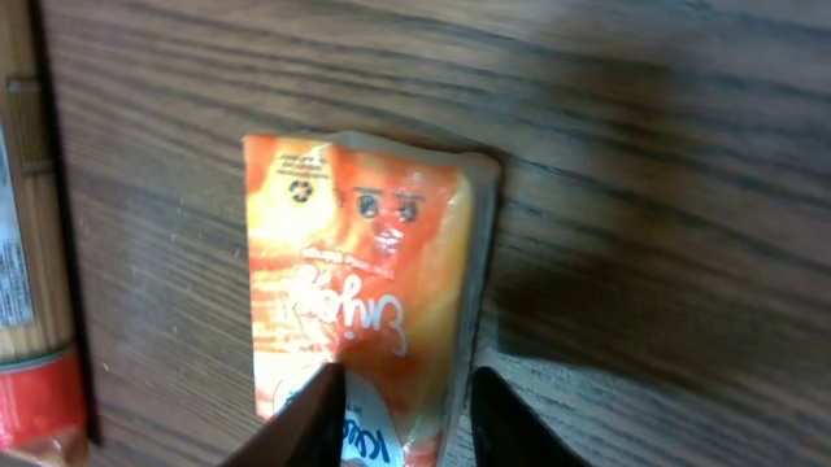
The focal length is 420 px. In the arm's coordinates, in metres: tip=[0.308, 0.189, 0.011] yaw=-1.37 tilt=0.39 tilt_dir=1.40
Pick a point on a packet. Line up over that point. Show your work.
Packet: at (370, 208)
Where the gripper would land: (411, 386)
Gap right in the picture ≈ -0.008 m
Gap up in the picture ≈ 0.040 m
Picture right, in the arm's axes = (cos(yaw), sin(yaw)) = (cos(-1.37), sin(-1.37)) = (0.199, -0.980)
Picture up, in the arm's axes = (-sin(yaw), cos(yaw)) = (0.980, 0.199)
Move = gap right × picture right + gap up × picture up = -0.008 × (0.199, -0.980) + 0.040 × (0.980, 0.199) = (0.038, 0.016) m
Target = tip + move = (0.308, 0.189) + (0.038, 0.016) = (0.346, 0.205) m
Length of the move = √(0.038² + 0.016²) = 0.041 m
Lined up before the move (within 0.02 m)? 0.041 ≥ 0.02, so no
